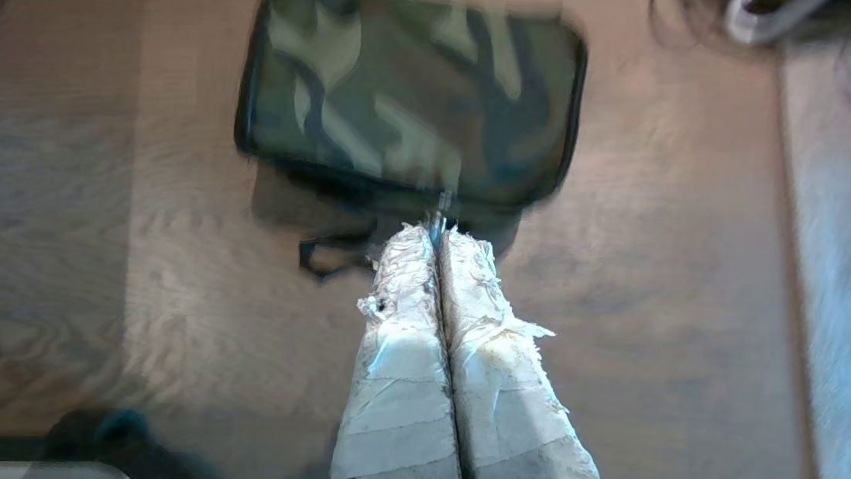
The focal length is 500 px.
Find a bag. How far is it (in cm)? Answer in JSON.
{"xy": [408, 99], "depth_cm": 46.4}
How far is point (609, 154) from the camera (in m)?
0.625
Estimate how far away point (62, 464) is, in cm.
35.7
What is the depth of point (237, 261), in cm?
62.3
